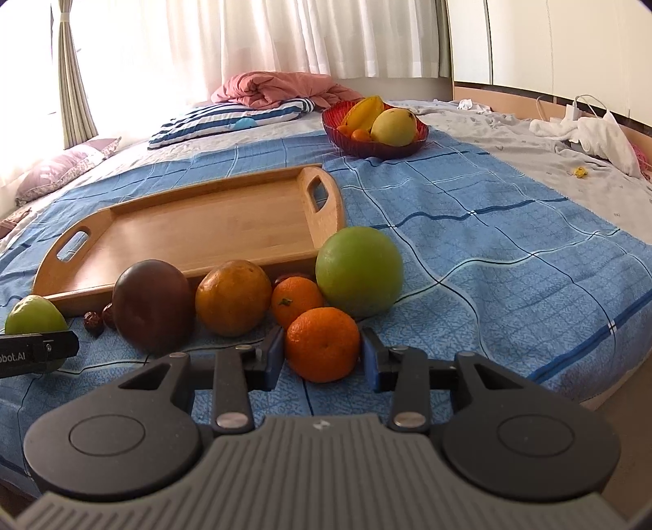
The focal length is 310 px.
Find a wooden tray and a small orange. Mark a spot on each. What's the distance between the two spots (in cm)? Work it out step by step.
Wooden tray: pixel (265, 217), depth: about 33.2 cm
Small orange: pixel (322, 341), depth: about 12.5 cm
Offset across the image: about 10.2 cm
Depth offset = 33.2 - 12.5 = 20.7 cm
Straight-line distance = sqrt(offset across the image^2 + depth offset^2) = sqrt(10.2^2 + 20.7^2) = 23.1 cm
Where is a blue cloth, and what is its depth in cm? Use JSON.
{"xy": [514, 274], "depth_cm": 20.9}
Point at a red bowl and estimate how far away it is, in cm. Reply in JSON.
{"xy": [331, 116], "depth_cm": 60.1}
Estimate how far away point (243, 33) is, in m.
1.321
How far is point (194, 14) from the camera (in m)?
1.183
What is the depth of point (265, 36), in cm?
134.6
